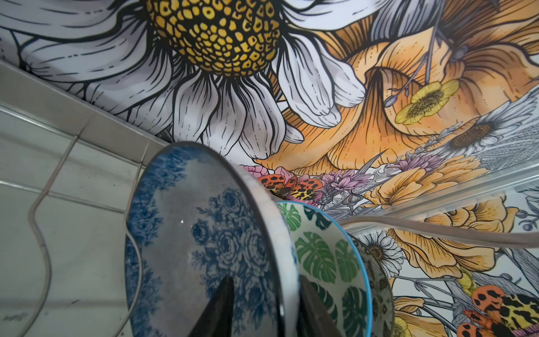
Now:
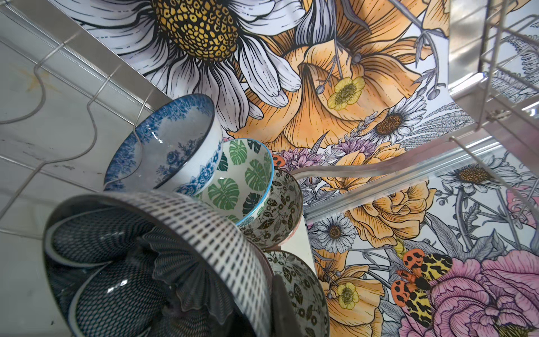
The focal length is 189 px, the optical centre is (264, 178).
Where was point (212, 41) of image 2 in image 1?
[239, 47]
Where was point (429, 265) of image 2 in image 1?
[511, 309]
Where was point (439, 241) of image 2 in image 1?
[525, 278]
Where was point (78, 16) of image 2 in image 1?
[24, 26]
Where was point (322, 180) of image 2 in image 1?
[364, 198]
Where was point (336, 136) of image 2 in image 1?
[395, 154]
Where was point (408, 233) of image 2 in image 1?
[478, 264]
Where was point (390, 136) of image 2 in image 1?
[467, 148]
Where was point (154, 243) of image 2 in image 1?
out of view
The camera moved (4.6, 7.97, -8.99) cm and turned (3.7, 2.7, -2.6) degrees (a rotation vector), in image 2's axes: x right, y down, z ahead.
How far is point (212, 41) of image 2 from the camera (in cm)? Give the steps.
In image 1: (239, 47)
Lens distortion: small, but non-square pixels can throw off triangulation
Depth by eye ≈ 25.8 cm
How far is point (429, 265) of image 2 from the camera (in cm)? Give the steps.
In image 1: (511, 309)
Lens distortion: small, but non-square pixels can throw off triangulation
Depth by eye ≈ 44.8 cm
